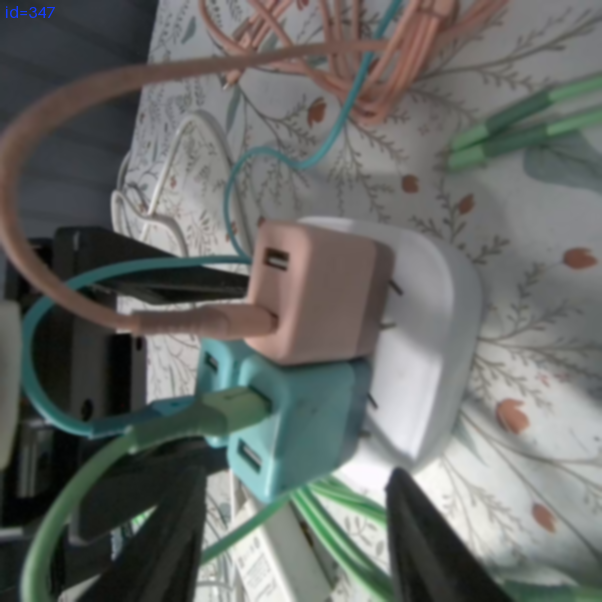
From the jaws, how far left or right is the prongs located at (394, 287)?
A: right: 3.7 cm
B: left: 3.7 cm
A
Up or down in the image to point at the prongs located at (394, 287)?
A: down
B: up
B
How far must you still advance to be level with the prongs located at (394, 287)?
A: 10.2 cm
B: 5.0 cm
B
